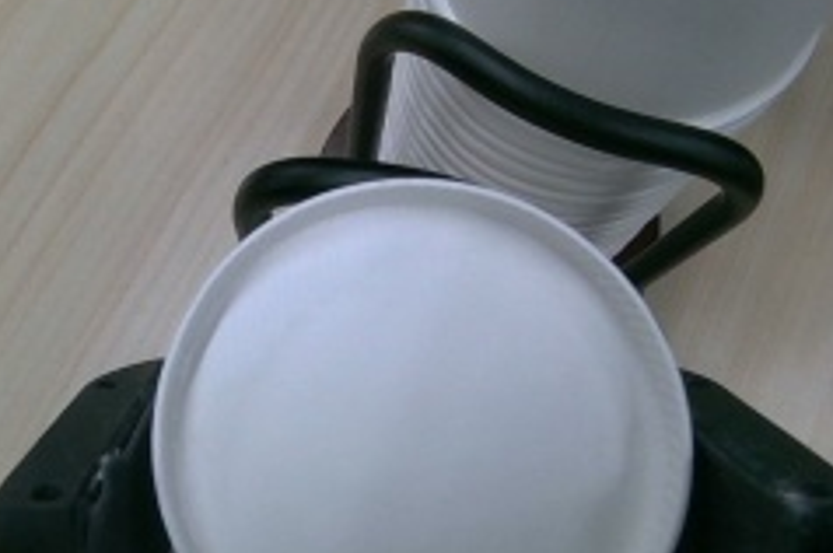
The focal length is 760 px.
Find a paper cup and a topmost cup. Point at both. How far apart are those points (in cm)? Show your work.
Paper cup: at (421, 442), depth ~ 7.9 cm
Topmost cup: at (670, 29), depth ~ 10.9 cm
Gap in the image plane ~ 7.0 cm
Depth gap = 10.9 - 7.9 = 3.0 cm
Straight-line distance = sqrt(gap in the image plane**2 + depth gap**2) = sqrt(7.0**2 + 3.0**2) = 7.6 cm
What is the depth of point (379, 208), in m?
0.084
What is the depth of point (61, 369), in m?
0.231
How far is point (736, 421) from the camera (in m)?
0.080
